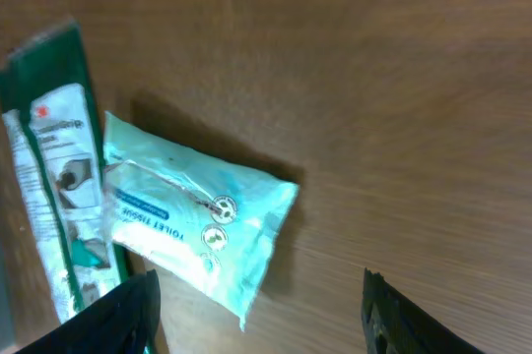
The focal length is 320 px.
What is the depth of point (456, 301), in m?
0.130
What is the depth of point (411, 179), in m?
0.129
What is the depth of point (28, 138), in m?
0.260
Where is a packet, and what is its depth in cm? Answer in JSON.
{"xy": [198, 207], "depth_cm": 16.0}
